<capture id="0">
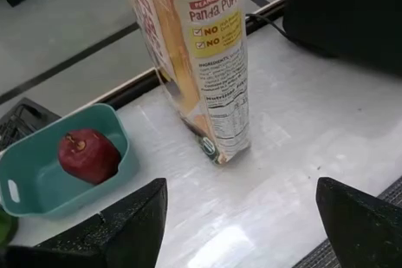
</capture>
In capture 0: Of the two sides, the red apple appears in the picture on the left.
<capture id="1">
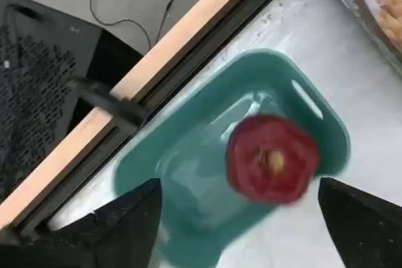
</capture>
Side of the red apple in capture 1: right.
